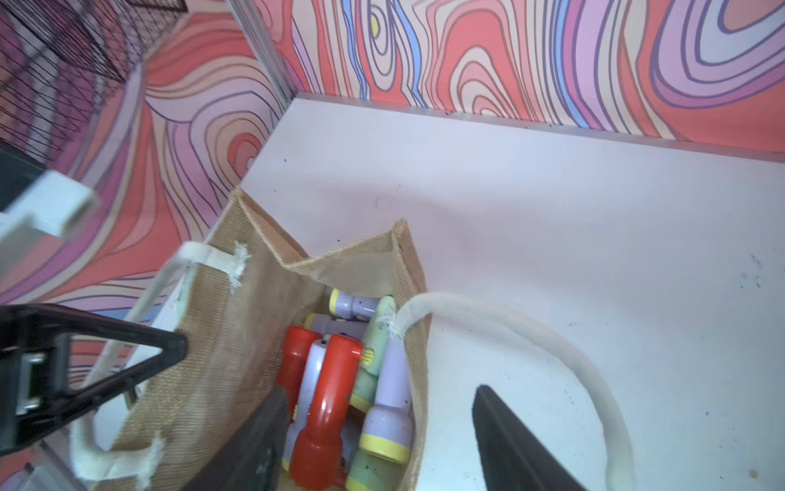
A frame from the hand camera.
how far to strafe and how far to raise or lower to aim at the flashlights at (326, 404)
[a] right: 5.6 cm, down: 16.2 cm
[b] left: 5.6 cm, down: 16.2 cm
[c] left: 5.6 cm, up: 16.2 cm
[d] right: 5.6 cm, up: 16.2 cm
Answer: [b]
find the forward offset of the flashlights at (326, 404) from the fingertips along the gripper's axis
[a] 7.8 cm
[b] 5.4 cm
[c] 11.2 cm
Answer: [c]
